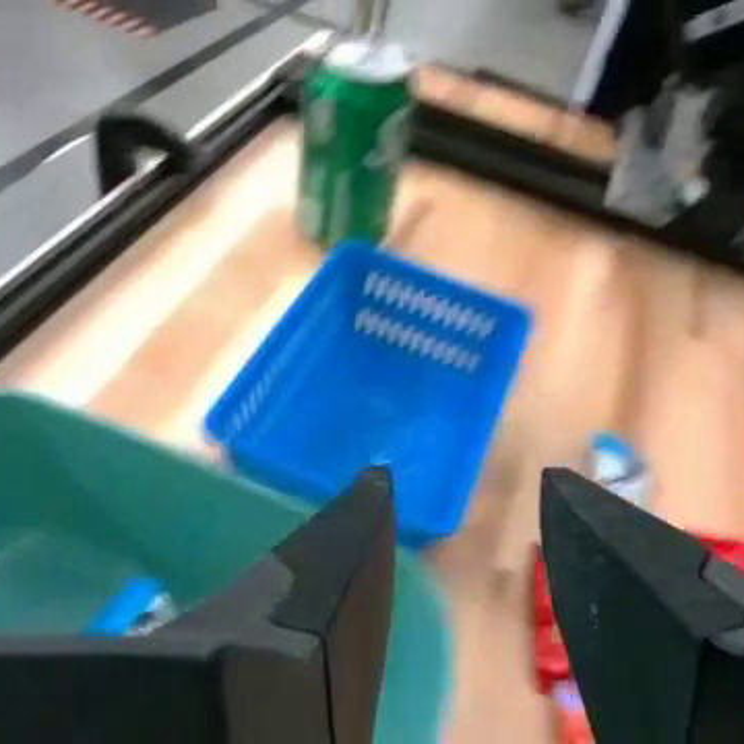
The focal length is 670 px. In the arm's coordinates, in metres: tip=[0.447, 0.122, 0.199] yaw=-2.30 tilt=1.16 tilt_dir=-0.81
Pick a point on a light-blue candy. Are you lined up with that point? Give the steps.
Light-blue candy: pixel (131, 606)
Going straight down, the gripper lands: below the image
Gap right in the image ≈ -0.086 m
Gap up in the image ≈ 0.056 m
Image right, in the arm's axes = (cos(yaw), sin(yaw)) = (cos(-2.30), sin(-2.30)) = (-0.666, -0.746)
Image up, in the arm's axes = (-sin(yaw), cos(yaw)) = (0.746, -0.666)
Move = gap right × image right + gap up × image up = -0.086 × (-0.666, -0.746) + 0.056 × (0.746, -0.666) = (0.099, 0.027) m
New position = tip + move = (0.447, 0.122) + (0.099, 0.027) = (0.546, 0.149) m
Length of the move = √(0.099² + 0.027²) = 0.103 m
Lined up (within 0.02 m)? 0.103 ≥ 0.02, so no
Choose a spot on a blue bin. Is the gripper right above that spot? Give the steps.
Blue bin: pixel (373, 383)
Going straight down, the gripper lands: below the image
Gap right in the image ≈ 0.001 m
Gap up in the image ≈ 0.202 m
Image right, in the arm's axes = (cos(yaw), sin(yaw)) = (cos(-2.30), sin(-2.30)) = (-0.666, -0.746)
Image up, in the arm's axes = (-sin(yaw), cos(yaw)) = (0.746, -0.666)
Move = gap right × image right + gap up × image up = 0.001 × (-0.666, -0.746) + 0.202 × (0.746, -0.666) = (0.150, -0.135) m
New position = tip + move = (0.447, 0.122) + (0.150, -0.135) = (0.597, -0.013) m
Length of the move = √(0.150² + (-0.135)²) = 0.202 m
Lined up (within 0.02 m)? 0.202 ≥ 0.02, so no
